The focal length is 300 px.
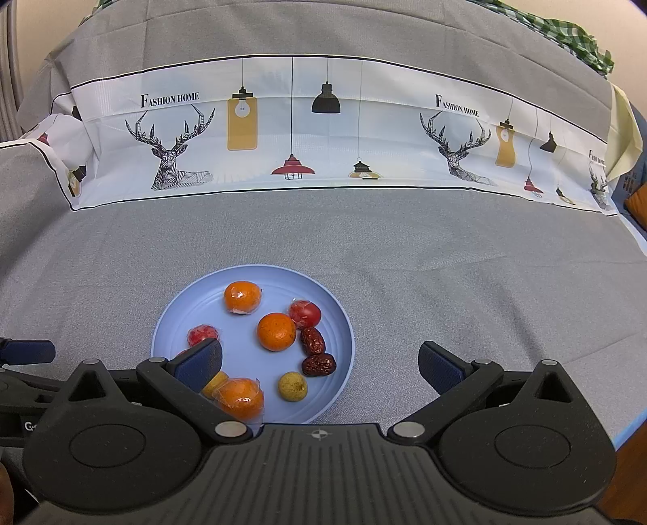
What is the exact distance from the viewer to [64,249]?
0.372 m

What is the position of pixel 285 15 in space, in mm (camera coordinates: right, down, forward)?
(-69, -509, 434)

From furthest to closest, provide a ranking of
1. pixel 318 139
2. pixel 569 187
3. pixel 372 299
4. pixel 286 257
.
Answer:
pixel 569 187, pixel 318 139, pixel 286 257, pixel 372 299

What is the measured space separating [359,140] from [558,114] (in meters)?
0.607

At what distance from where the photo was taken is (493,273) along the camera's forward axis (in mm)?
396

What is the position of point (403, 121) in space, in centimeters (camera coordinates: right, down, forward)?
(17.8, -32.2, 57.3)

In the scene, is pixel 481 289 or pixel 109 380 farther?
pixel 481 289

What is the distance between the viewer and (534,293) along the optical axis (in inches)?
14.60

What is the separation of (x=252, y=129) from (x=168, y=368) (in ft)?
1.871

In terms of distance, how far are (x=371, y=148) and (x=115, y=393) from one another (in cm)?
63.1

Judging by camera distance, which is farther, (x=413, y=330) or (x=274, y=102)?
(x=274, y=102)

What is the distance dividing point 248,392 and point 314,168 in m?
0.458

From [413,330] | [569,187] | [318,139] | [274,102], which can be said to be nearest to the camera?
[413,330]

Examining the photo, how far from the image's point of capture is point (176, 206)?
1.533 ft

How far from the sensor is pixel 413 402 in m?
0.264

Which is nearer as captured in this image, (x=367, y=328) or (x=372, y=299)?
(x=367, y=328)

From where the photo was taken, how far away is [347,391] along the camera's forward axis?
272mm

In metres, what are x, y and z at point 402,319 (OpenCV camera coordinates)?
(0.093, 0.055, 0.335)

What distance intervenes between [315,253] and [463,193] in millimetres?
364

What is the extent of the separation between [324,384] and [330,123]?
50.5 cm

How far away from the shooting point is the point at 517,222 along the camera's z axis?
50.8cm

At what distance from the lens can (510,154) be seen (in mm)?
616

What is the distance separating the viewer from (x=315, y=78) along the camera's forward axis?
0.514 meters
